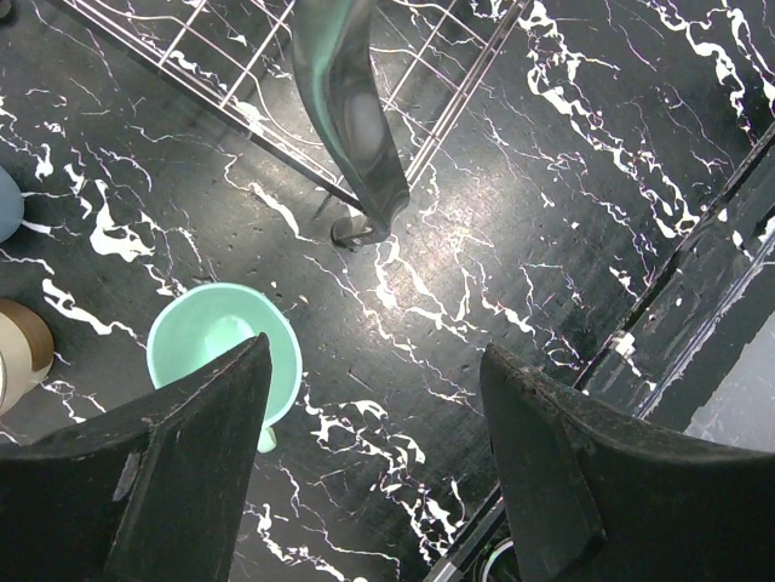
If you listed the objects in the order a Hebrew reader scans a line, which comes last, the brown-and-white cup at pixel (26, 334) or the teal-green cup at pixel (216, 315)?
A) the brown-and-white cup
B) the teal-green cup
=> A
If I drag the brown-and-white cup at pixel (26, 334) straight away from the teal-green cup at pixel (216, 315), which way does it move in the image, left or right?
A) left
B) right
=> A
